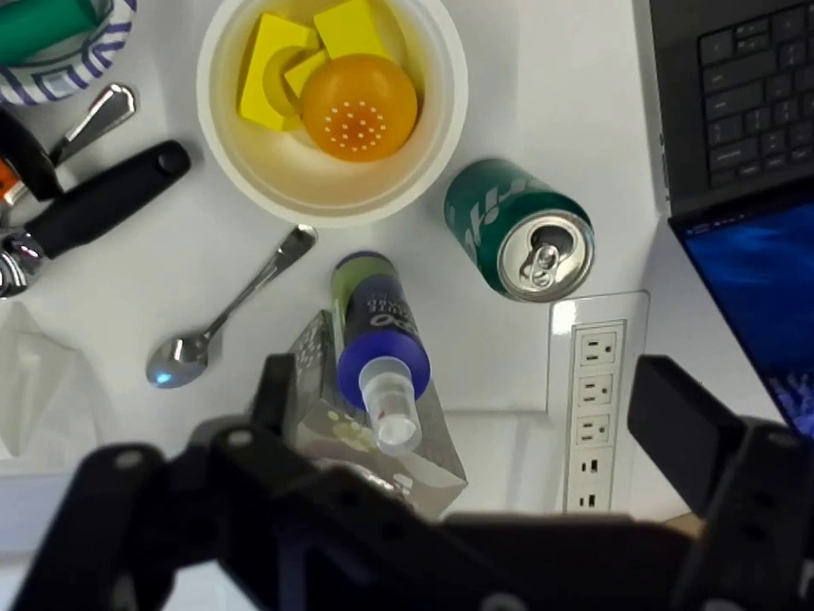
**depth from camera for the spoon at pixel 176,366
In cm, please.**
roughly 47.2cm

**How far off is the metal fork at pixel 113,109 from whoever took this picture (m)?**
roughly 0.401m

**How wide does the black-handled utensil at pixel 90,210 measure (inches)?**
roughly 1.3in

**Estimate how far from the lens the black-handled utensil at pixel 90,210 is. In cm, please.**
roughly 40.6cm

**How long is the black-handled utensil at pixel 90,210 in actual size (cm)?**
roughly 11.6cm

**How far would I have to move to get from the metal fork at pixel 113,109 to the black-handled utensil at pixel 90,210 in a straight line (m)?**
roughly 0.067m

